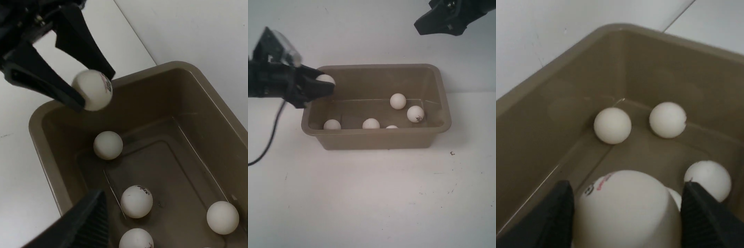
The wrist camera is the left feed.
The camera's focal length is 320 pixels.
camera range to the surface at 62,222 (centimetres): 9.3
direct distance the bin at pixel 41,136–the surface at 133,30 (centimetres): 31.7
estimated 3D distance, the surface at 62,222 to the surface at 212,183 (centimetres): 37.8
